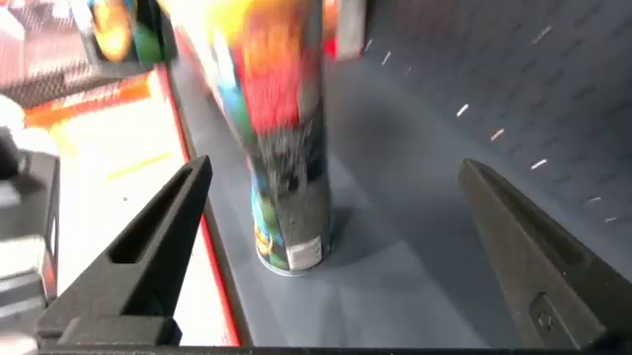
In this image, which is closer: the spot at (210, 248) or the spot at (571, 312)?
The spot at (571, 312).

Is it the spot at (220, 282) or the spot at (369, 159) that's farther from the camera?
The spot at (369, 159).

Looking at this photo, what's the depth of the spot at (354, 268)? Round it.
27 centimetres.

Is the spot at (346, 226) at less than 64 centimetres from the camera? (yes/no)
Yes.

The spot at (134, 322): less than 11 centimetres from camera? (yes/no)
Yes.

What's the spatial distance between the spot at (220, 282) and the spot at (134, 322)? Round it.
22 centimetres.

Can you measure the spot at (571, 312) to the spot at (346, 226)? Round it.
24 centimetres.

